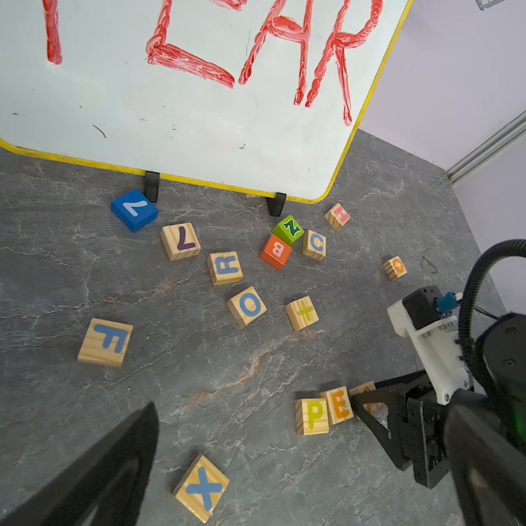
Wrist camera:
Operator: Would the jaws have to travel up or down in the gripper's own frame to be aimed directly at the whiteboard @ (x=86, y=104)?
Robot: up
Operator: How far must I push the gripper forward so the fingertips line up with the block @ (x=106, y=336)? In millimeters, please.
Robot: 122 millimeters
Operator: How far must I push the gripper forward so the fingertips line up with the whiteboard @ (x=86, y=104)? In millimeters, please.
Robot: 222 millimeters
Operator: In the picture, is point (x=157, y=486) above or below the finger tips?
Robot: below
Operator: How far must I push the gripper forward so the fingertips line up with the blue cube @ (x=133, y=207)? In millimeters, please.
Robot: 218 millimeters
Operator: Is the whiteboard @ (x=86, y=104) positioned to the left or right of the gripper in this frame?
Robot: left
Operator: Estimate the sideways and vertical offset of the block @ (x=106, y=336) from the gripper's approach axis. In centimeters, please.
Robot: left 14.8 centimeters, down 7.0 centimeters
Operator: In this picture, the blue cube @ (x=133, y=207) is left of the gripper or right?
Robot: left
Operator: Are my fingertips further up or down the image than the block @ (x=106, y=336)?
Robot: down
